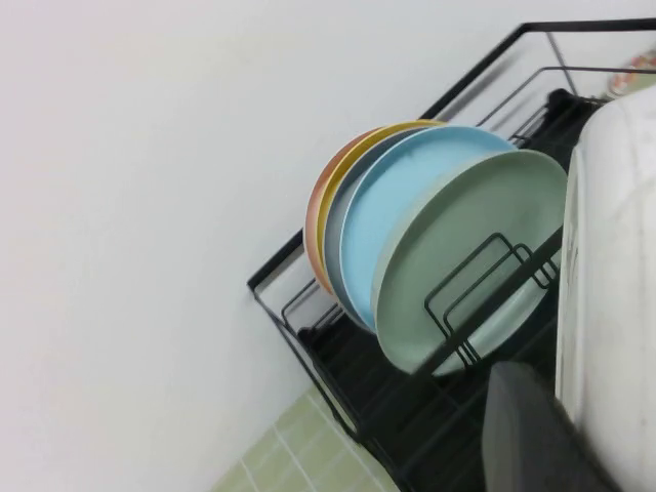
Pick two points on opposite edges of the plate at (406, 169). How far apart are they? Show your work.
Physical span ≈ 16.1 cm
Edge pixels: (345, 285), (465, 127)
Apparent span = √((465 − 345)² + (285 − 127)²) = 198 px
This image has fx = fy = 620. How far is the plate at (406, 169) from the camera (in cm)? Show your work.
Depth = focal length × physical span ÷ apparent span = 620 × 16.1 ÷ 198 = 50.4 cm
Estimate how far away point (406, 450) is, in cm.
53.1
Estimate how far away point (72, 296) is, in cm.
61.2
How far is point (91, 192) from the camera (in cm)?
59.3
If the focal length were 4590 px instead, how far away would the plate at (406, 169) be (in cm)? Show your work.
Depth = focal length × physical span ÷ apparent span = 4590 × 16.1 ÷ 198 = 373.2 cm
